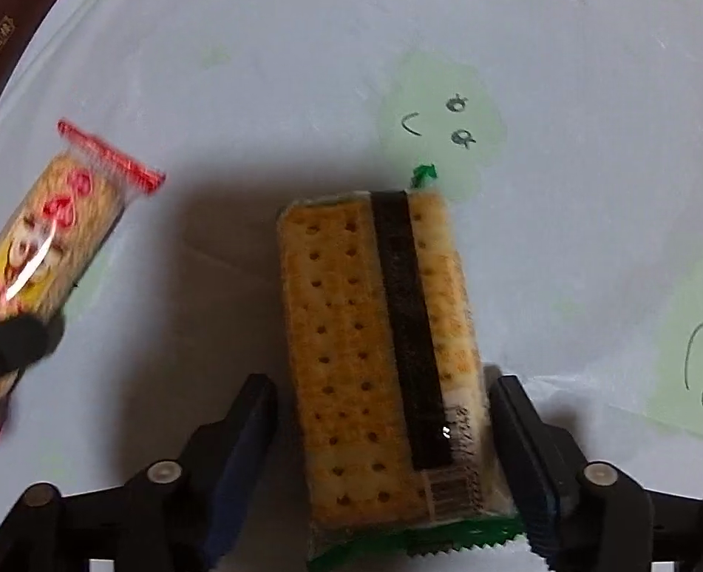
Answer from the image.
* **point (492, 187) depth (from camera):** 147 mm
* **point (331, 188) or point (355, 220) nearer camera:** point (355, 220)
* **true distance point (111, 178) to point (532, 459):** 166 mm
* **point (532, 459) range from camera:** 84 mm
